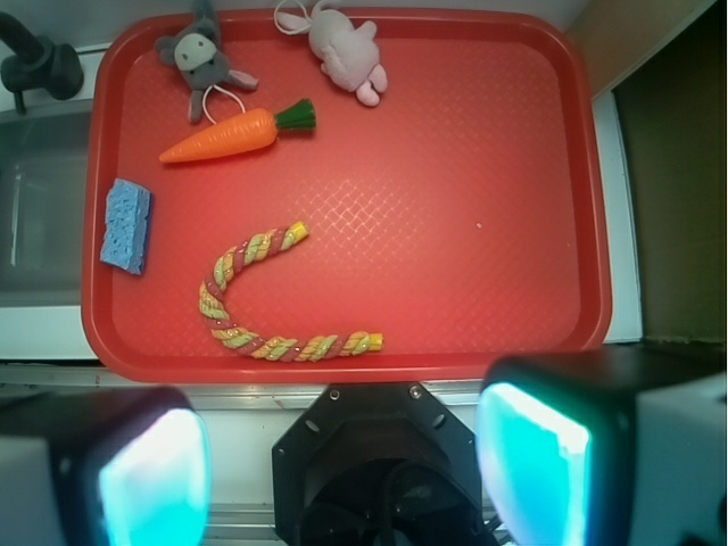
<question>Do you see a pink plush anywhere?</question>
<answer>yes</answer>
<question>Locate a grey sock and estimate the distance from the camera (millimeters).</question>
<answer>no grey sock visible</answer>
<question>Point to the blue sponge, then give the depth in millimeters.</question>
<answer>x=125, y=225, 281 mm</answer>
<question>Find an orange toy carrot. Give the pixel, then the depth in millimeters.</question>
<answer>x=223, y=134, 286 mm</answer>
<question>Locate a grey plush and estimate the distance from the camera (millimeters).</question>
<answer>x=201, y=56, 284 mm</answer>
